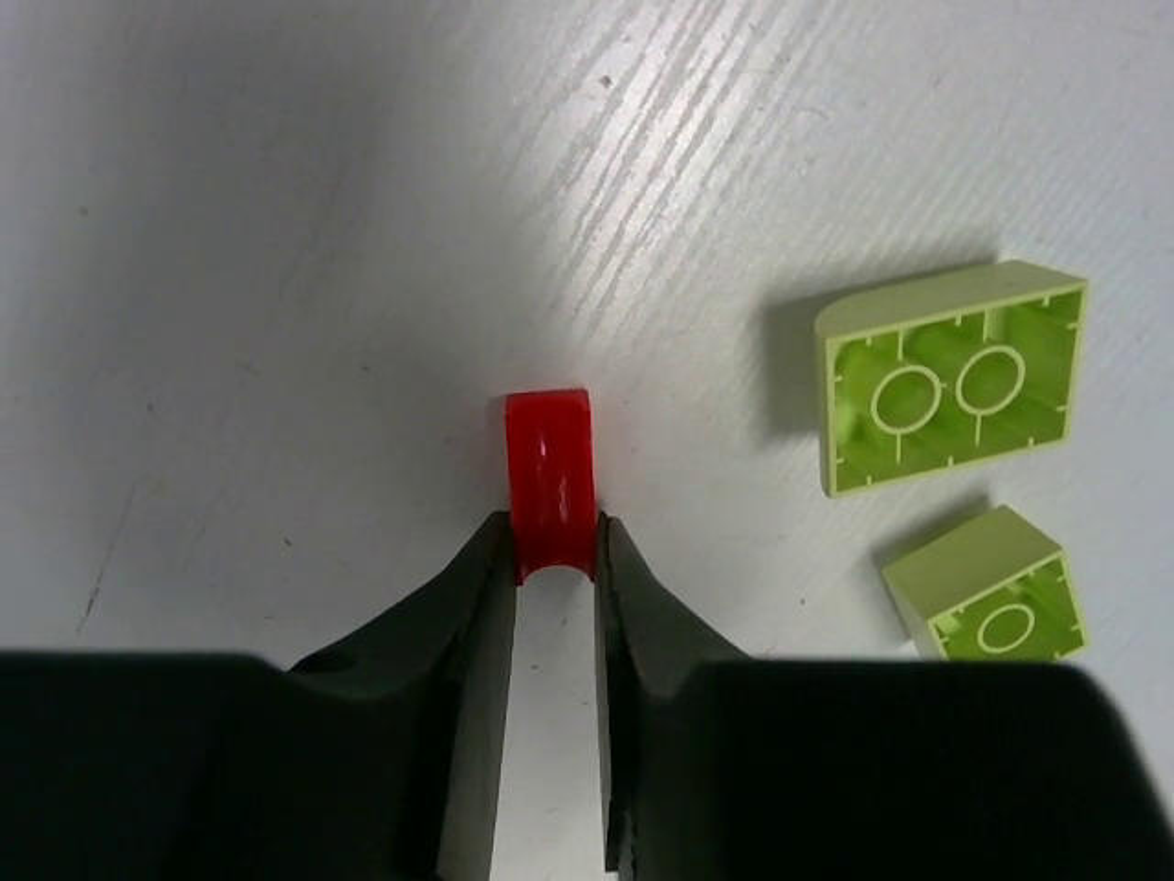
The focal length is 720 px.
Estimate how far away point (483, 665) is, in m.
0.090
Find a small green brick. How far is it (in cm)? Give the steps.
Location: (947, 371)
Edges: (820, 399), (1079, 340)
Apparent size = sqrt((1079 - 820)**2 + (399 - 340)**2) = 266 px
Actual size ~ 4.8 cm
Depth = focal length * actual size / apparent size = 720 * 4.8 / 266 = 13.0 cm
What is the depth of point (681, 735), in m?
0.041
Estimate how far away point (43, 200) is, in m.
0.112
